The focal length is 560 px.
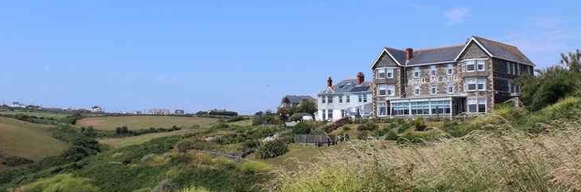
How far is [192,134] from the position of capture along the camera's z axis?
2178 inches

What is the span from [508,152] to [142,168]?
90.6 ft

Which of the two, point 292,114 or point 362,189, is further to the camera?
point 292,114

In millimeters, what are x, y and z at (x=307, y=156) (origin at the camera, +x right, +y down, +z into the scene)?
(800, 2808, 26108)

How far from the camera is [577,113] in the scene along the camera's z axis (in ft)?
35.9

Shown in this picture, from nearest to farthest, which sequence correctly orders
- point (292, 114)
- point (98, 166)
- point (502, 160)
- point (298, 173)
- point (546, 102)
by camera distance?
point (502, 160)
point (298, 173)
point (546, 102)
point (98, 166)
point (292, 114)

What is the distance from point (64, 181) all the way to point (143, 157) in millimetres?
5842

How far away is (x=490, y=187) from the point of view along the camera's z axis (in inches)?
322

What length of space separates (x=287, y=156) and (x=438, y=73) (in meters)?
30.2

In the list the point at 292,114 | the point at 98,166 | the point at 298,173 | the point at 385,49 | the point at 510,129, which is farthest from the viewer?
the point at 292,114

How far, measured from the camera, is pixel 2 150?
2040 inches

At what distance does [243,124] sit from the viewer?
69235 millimetres

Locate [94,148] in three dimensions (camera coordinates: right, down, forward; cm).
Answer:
(-1863, 499, 5364)

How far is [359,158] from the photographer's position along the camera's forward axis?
36.3 feet

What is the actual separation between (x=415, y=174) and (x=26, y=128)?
62.4 metres

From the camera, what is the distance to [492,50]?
52.5m

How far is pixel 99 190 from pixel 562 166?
26.6m

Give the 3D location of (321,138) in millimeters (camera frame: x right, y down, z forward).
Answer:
(1875, 2606, 34179)

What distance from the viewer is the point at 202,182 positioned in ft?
81.4

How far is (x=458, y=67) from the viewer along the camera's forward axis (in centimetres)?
5354

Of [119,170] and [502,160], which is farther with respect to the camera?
[119,170]

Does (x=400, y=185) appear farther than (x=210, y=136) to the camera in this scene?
No

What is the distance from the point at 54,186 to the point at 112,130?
4380 centimetres
